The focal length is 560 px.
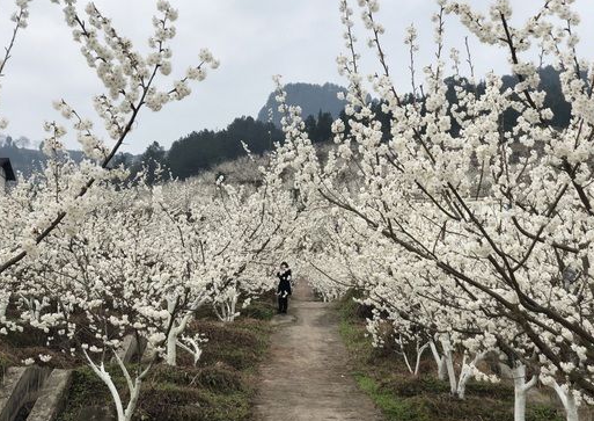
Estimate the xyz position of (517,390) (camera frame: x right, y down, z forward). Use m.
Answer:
(3.62, 2.96, 9.30)

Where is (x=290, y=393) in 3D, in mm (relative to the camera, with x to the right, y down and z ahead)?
(-168, 4360, 13344)

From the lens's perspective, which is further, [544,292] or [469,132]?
[544,292]

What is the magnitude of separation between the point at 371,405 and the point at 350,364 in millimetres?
4140

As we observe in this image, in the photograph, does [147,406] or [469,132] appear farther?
[147,406]

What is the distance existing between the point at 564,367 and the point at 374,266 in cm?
842

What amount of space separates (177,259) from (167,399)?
375 centimetres

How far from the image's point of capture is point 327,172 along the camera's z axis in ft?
24.3

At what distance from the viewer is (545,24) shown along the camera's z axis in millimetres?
3945

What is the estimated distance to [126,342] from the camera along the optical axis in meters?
14.8

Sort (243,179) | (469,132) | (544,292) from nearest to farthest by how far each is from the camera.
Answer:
(469,132) < (544,292) < (243,179)

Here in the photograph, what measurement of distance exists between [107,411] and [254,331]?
10396 millimetres

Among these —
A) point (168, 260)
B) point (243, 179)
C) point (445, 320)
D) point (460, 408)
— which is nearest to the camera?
point (445, 320)

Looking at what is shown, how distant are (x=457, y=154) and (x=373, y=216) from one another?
3783 millimetres

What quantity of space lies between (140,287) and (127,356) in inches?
139

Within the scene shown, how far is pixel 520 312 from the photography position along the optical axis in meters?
3.91

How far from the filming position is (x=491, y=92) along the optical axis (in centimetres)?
567

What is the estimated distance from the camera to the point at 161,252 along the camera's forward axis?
13.8 m

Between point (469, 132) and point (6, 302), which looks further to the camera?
point (6, 302)

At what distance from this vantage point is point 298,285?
150 ft

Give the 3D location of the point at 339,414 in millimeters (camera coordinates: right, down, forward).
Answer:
(894, 4262, 11732)

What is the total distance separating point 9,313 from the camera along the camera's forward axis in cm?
1865

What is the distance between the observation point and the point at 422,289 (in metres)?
8.42
